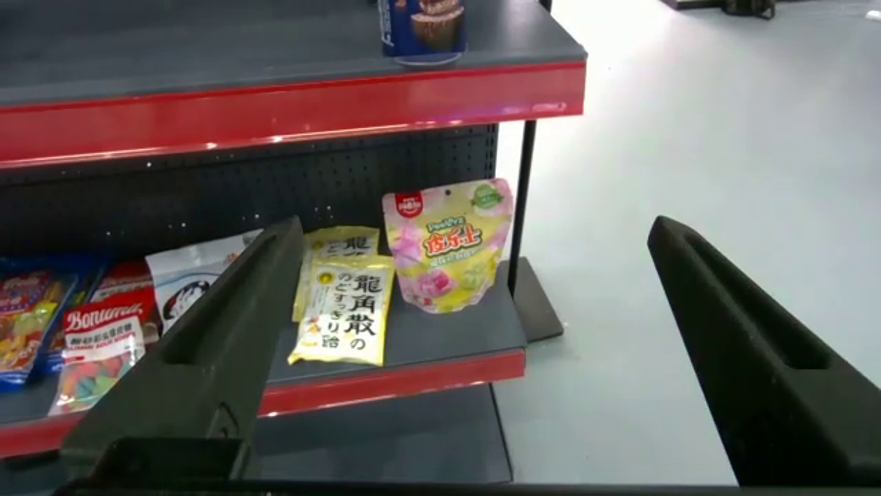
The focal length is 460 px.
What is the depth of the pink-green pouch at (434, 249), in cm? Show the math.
Physical size ≈ 16.0 cm
Edges: (393, 256), (505, 239)
Size in pixels = √((505 - 393)² + (256 - 239)²) = 113 px
Depth = focal length · physical size / size in pixels = 460 · 16.0 / 113 = 65.1 cm
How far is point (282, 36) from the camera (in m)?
0.386
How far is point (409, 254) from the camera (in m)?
0.624
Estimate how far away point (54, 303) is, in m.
0.684
